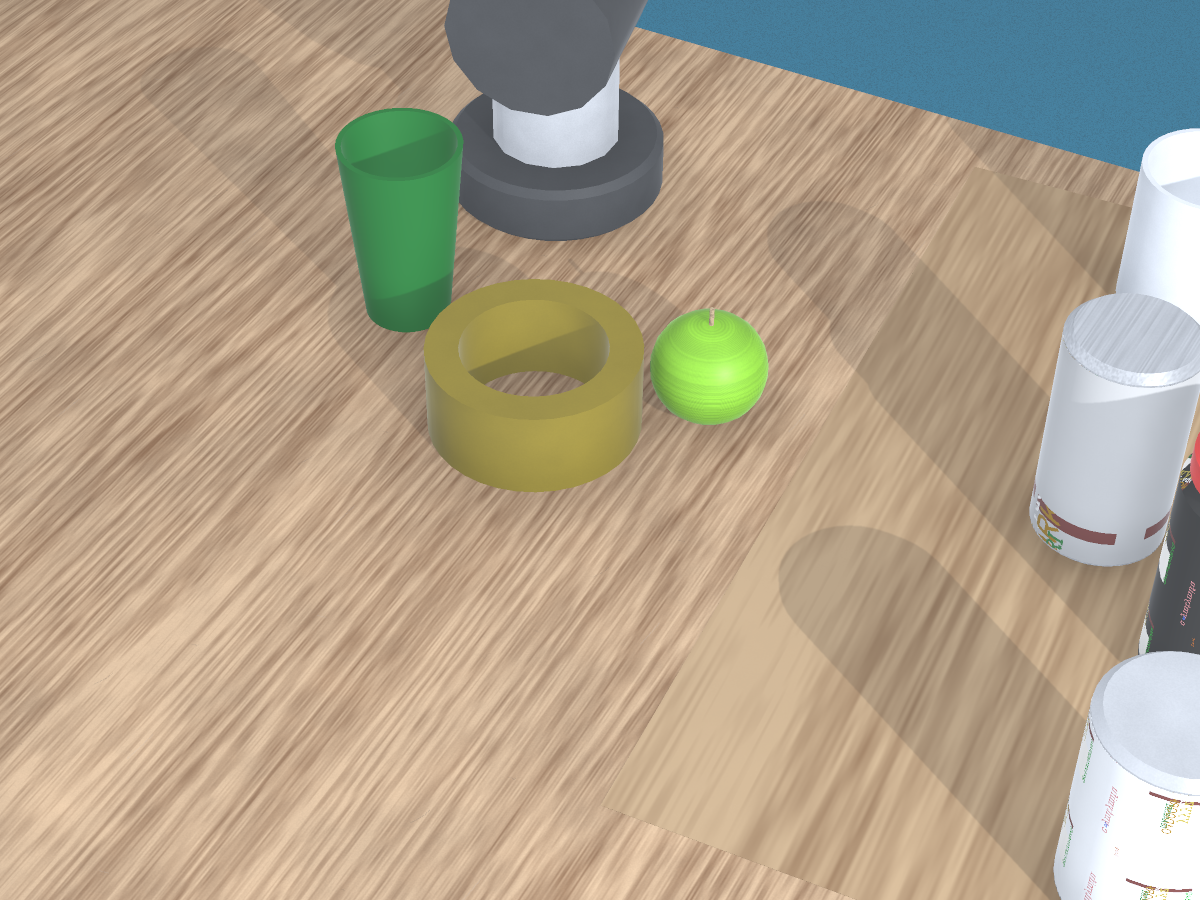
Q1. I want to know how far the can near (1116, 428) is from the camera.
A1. It's roughly 1042 mm from the lens.

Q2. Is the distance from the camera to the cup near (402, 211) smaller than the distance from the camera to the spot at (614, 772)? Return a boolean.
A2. false

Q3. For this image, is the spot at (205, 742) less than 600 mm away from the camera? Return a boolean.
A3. false

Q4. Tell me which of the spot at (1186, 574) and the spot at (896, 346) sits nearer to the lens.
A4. The spot at (1186, 574) is in front.

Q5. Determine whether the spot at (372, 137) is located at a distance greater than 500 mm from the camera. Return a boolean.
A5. true

